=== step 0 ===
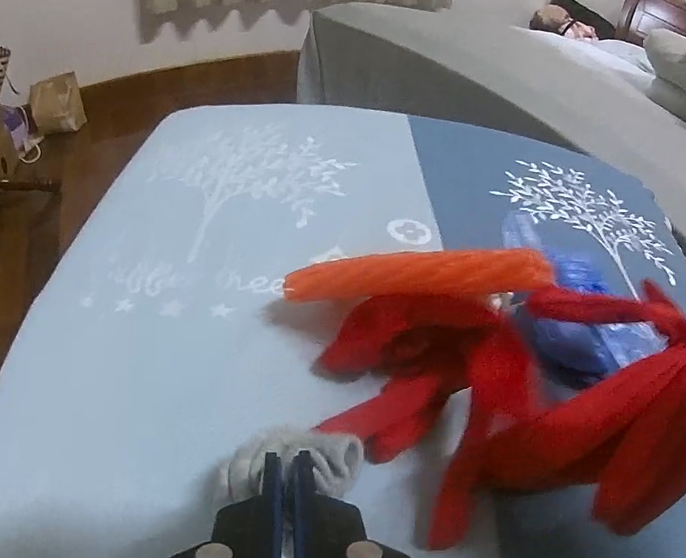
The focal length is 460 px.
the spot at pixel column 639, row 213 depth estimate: 44 centimetres
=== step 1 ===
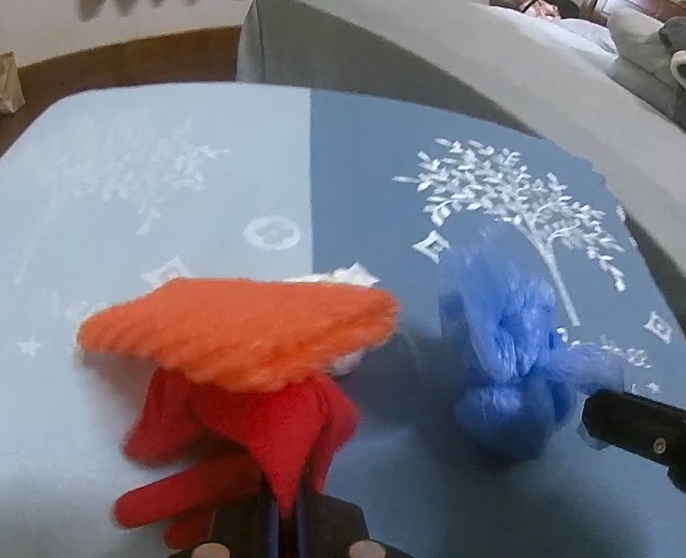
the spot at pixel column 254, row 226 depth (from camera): 28 centimetres
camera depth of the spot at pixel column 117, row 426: 17 centimetres
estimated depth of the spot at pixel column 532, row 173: 41 centimetres
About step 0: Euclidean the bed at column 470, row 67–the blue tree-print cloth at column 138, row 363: 108 centimetres
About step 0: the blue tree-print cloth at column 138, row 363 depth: 23 centimetres
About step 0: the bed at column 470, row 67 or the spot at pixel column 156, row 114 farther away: the spot at pixel column 156, row 114
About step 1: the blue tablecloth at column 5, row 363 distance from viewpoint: 18 centimetres
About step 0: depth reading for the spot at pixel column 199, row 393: 22 centimetres
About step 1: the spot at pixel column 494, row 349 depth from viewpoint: 18 centimetres
